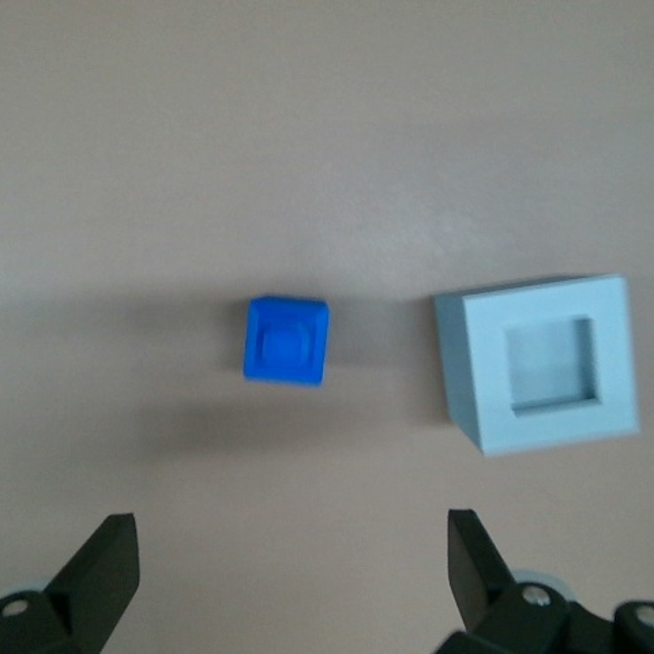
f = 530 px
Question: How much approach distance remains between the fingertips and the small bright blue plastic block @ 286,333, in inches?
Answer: 5.5 inches.

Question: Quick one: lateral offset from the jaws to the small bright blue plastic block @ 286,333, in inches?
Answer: Left by 0.6 inches.

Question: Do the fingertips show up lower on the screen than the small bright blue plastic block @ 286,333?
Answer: Yes.

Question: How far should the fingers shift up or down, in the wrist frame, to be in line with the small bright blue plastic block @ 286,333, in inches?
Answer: Up by 1.3 inches.

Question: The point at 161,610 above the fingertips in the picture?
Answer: No.

